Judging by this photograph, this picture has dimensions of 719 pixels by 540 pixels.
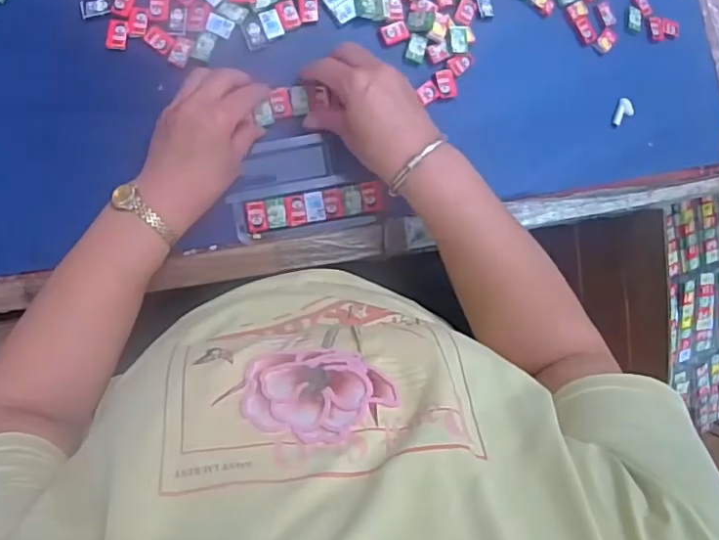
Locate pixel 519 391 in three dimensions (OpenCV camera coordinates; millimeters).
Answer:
(86, 64, 308)

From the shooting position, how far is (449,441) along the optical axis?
0.264 metres

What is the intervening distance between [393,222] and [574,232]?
0.323 m

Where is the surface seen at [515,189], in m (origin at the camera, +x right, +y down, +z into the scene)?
(0.154, -0.074, 0.576)

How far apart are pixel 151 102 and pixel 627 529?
476mm

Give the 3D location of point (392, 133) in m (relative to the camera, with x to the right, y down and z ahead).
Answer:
(0.026, -0.100, 0.443)

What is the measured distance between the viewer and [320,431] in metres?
0.271

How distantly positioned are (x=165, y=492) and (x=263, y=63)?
390 mm

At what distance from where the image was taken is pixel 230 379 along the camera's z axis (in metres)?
0.299

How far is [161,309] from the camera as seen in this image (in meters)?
0.449

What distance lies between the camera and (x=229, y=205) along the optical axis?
52.0 centimetres

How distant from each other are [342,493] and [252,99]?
13.18 inches

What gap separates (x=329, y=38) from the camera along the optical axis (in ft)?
1.698

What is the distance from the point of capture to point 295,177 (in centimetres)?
52.7

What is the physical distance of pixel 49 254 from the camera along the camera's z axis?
19.38 inches

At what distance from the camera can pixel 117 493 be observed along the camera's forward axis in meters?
0.233
